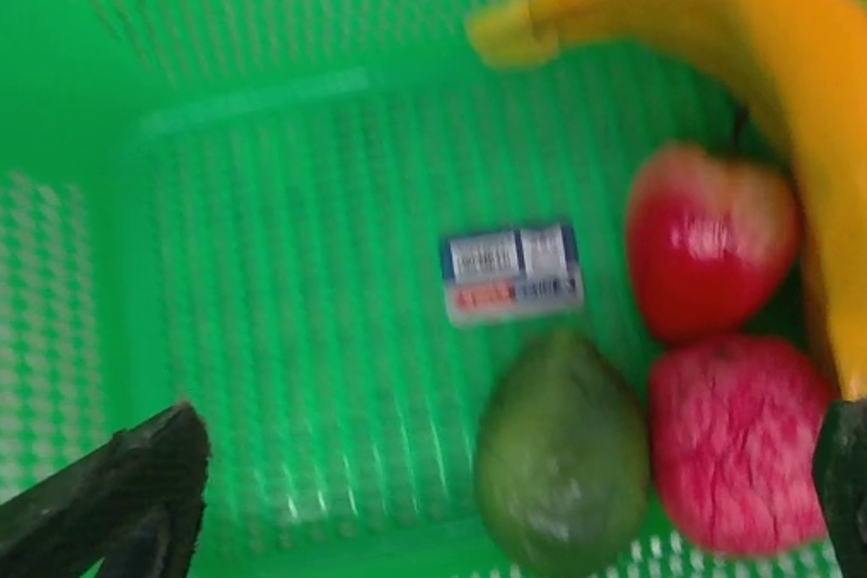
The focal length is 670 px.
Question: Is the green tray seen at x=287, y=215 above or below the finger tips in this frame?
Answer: Above.

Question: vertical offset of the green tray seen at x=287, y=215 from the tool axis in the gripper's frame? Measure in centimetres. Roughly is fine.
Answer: Down 6 centimetres.

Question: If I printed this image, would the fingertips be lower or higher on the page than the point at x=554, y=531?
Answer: Higher.

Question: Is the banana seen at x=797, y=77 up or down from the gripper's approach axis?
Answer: Up.

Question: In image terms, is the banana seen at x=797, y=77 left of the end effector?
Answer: No.

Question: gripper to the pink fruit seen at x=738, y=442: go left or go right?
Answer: Right.

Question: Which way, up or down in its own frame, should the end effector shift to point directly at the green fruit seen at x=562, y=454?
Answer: Down.

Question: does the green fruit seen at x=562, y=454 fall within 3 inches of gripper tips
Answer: No.

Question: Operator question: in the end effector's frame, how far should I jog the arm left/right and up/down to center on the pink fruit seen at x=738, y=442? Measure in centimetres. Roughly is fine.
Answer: Right 7 centimetres, down 8 centimetres.

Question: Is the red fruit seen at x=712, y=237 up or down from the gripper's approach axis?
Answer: Down.

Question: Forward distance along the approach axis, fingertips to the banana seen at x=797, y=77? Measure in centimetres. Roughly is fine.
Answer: ~11 centimetres.

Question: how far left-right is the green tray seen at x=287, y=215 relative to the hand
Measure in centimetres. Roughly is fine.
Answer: Left 9 centimetres.

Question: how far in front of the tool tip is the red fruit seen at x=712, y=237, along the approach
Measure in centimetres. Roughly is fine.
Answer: ~12 centimetres.

